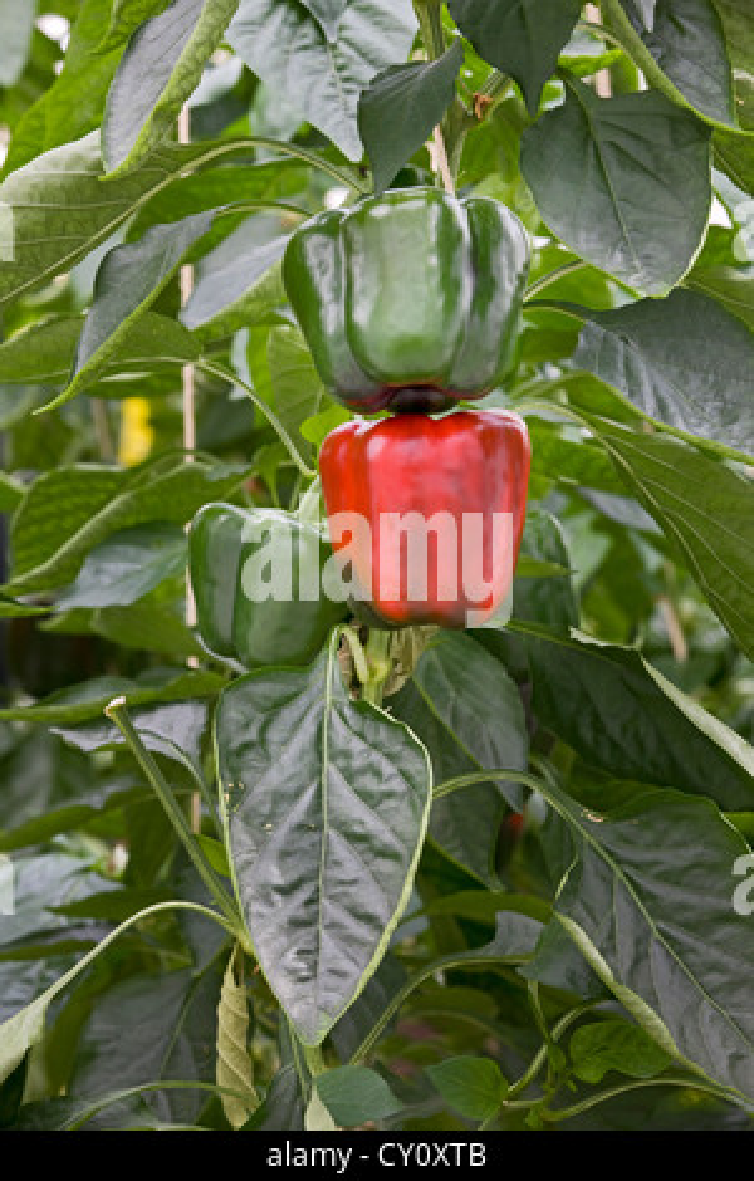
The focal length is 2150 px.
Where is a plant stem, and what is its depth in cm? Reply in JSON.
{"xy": [174, 812], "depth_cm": 89.5}
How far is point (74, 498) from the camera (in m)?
1.10
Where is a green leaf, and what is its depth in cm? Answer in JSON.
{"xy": [317, 830], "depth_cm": 78.4}
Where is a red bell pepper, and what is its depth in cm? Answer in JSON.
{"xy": [428, 513], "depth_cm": 80.4}
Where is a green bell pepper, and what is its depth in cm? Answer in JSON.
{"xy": [410, 297], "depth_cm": 77.8}
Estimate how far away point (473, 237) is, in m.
0.80
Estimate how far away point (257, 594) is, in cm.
87.7
